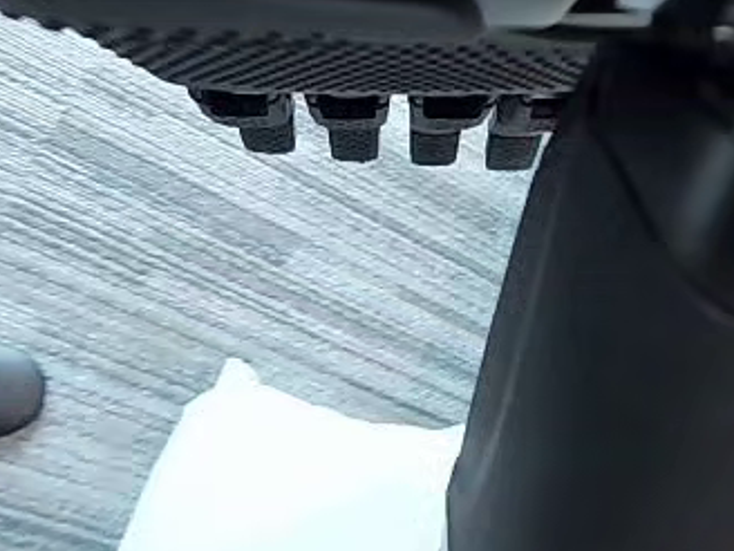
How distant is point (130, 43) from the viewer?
0.07 meters

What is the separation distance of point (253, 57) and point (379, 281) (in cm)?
52.1

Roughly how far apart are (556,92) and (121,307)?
48.1cm

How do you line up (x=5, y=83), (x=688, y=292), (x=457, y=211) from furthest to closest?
(x=457, y=211) > (x=5, y=83) > (x=688, y=292)

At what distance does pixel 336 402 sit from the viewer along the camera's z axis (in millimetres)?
565

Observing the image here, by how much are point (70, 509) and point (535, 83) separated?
50.3 cm

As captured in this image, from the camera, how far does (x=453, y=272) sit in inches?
24.38

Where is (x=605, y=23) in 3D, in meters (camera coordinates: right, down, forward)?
(0.020, -0.021, 0.054)

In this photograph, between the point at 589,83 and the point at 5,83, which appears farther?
the point at 5,83

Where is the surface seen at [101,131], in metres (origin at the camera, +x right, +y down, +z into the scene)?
(-0.201, -0.110, 0.516)

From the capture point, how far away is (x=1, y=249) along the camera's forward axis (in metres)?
0.48

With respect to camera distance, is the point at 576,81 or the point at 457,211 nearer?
the point at 576,81

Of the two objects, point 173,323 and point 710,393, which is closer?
point 710,393

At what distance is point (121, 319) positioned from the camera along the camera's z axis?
50.9cm

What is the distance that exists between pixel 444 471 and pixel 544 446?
0.680 ft

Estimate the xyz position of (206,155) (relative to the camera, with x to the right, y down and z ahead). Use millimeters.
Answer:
(-129, -97, 543)

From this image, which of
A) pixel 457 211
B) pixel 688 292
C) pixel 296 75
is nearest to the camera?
pixel 688 292

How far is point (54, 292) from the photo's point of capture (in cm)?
49.4

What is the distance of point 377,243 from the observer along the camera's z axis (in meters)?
0.59

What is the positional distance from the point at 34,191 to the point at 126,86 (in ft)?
0.35

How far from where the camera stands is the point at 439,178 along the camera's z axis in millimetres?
623

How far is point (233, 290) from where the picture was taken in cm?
54.1

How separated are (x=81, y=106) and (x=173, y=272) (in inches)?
5.60
